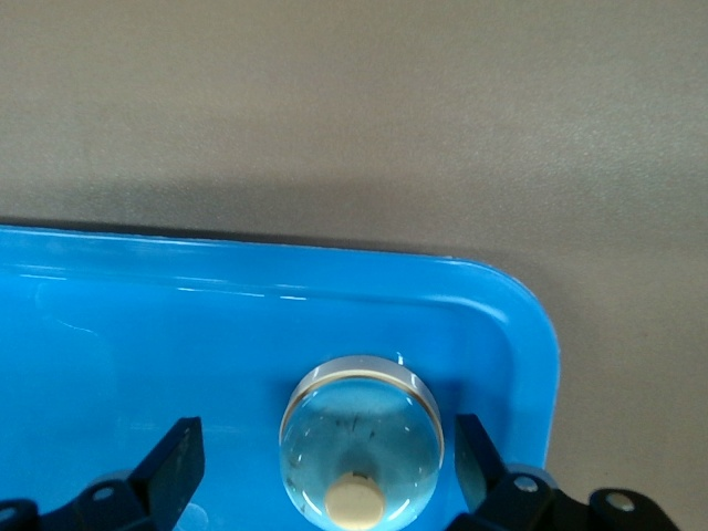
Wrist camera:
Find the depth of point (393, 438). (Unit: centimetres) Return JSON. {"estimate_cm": 14.2}
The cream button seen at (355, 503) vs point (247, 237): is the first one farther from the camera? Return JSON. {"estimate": false}
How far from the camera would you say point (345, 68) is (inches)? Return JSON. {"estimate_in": 6.0}
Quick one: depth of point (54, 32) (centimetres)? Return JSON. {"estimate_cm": 15.9}
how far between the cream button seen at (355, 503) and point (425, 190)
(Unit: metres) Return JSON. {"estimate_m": 0.109}
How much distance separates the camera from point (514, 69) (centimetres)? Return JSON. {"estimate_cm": 14.9}
